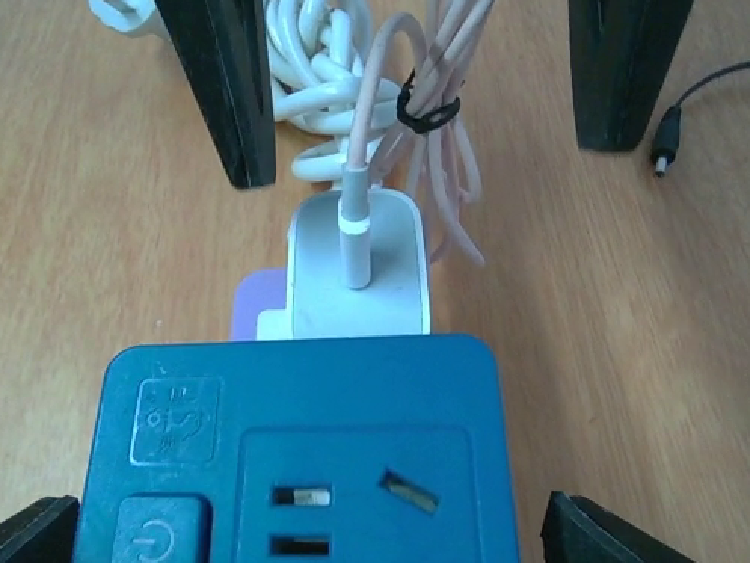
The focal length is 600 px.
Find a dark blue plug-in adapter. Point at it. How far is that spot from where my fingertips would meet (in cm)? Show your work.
Where the fingertips would meet: pixel (311, 530), depth ≈ 9.5 cm
Dark blue plug-in adapter: pixel (298, 512), depth ≈ 7.7 cm
Ahead = object depth - fingertip depth = 7.7 - 9.5 = -1.8 cm
Right of the fingertips ≈ -0.2 cm
Down from the fingertips ≈ -0.9 cm
Total distance = √(ahead² + right² + down²) = √((-1.8)² + (-0.2)² + (-0.9)²) = 2.0 cm
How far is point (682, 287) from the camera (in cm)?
19.0
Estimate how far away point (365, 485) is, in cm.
7.8
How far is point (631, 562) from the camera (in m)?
0.069
